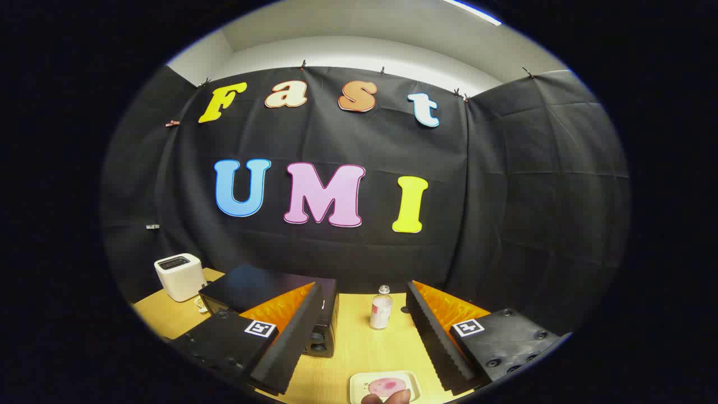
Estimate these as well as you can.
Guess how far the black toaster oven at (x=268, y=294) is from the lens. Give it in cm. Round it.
34 centimetres.
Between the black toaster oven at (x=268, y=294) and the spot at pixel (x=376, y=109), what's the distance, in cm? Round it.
99 centimetres.
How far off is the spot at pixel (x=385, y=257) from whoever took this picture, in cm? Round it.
87 centimetres.
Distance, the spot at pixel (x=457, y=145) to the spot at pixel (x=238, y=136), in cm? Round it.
121 centimetres.
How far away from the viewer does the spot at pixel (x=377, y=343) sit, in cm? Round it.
39 centimetres.
